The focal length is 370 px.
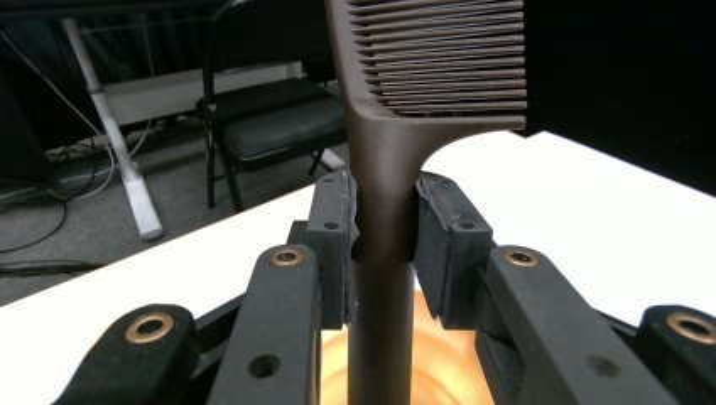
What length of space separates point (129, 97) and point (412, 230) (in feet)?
4.88

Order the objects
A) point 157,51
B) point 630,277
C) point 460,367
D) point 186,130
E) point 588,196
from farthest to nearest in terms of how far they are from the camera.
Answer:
point 186,130
point 157,51
point 588,196
point 630,277
point 460,367

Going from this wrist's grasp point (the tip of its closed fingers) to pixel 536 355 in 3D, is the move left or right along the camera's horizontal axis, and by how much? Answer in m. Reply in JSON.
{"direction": "right", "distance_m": 0.016}

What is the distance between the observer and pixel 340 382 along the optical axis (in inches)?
7.34

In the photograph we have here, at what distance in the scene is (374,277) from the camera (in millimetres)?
103

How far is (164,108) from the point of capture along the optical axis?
137.6cm

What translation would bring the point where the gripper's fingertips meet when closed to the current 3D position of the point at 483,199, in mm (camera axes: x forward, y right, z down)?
(251, 116, -8)

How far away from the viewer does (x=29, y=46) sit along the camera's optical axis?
123.2 cm

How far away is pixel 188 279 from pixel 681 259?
415mm

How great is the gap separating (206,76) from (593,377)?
2.814ft

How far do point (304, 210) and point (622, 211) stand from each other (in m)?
0.32

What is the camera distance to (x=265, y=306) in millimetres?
60

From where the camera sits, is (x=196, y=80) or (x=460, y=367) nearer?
(x=460, y=367)

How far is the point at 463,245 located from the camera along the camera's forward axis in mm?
78

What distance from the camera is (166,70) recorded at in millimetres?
1500

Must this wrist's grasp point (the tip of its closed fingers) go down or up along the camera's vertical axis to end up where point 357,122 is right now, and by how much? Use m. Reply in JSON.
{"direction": "up", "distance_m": 0.028}

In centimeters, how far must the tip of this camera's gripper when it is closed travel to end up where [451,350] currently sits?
8.6

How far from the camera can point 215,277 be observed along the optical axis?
302 mm

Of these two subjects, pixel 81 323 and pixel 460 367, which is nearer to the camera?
pixel 460 367

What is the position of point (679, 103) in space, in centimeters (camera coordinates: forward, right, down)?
(82.6, 73.6, -22.3)

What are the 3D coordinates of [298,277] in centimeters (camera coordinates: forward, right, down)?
(6.8, -1.1, 1.4)

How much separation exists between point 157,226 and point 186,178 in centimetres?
33.6

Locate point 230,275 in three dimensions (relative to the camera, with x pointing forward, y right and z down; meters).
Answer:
(0.305, -0.105, 0.062)

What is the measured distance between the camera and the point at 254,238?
343 millimetres

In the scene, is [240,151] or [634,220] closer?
[634,220]

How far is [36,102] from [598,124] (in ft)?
6.06

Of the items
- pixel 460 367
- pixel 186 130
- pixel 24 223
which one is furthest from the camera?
pixel 186 130
